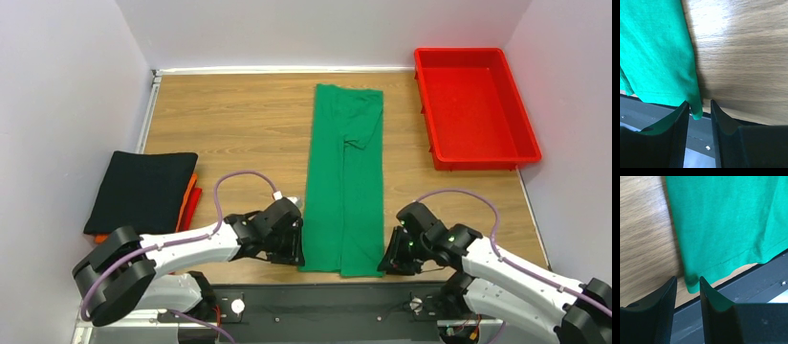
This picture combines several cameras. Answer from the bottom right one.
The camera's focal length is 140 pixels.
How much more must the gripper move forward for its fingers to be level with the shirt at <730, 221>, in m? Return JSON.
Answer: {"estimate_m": 0.040}
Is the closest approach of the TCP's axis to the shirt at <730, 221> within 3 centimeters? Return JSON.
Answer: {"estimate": false}
